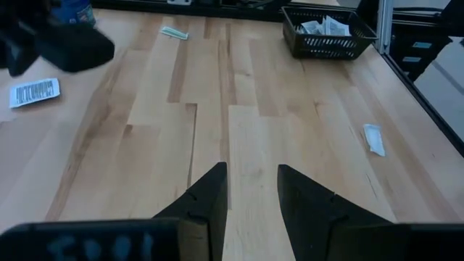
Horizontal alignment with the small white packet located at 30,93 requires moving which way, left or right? Left
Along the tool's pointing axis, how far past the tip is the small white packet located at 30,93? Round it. 21 cm
